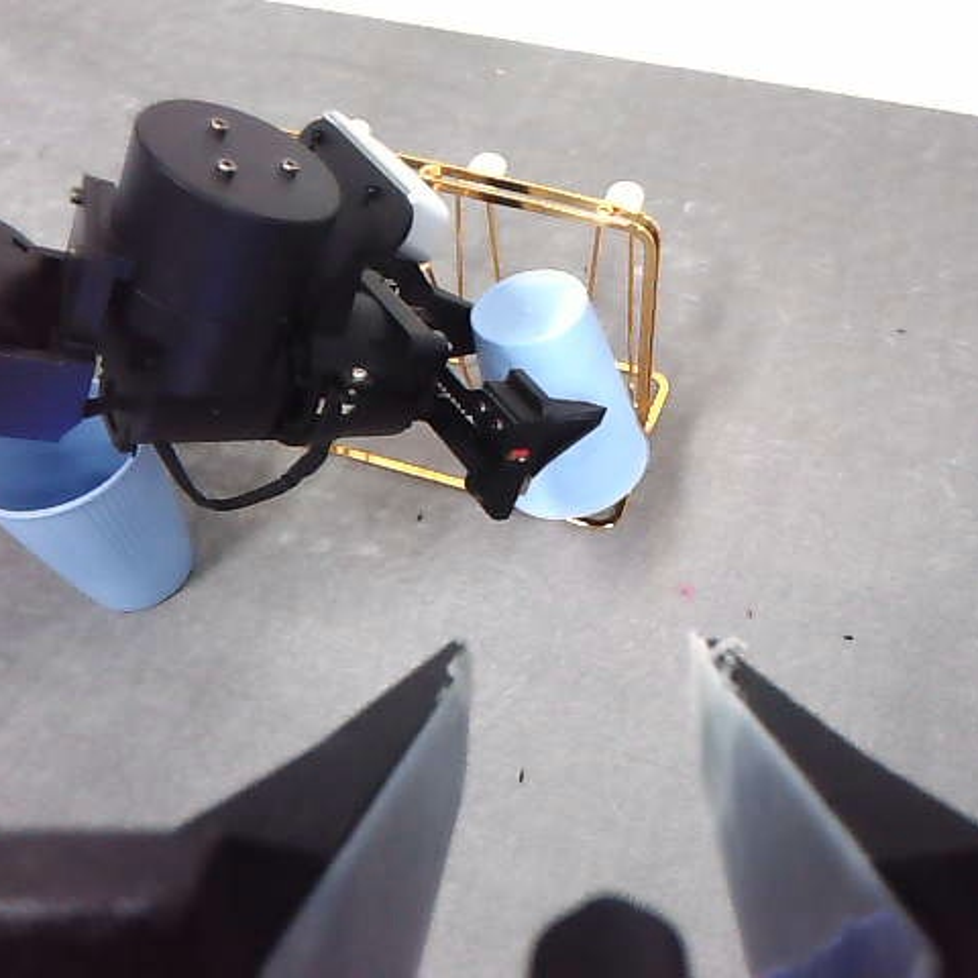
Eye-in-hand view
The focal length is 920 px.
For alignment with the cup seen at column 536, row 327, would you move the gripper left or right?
Going by the photo, left.
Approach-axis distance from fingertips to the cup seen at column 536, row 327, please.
Looks like 24.4 centimeters.
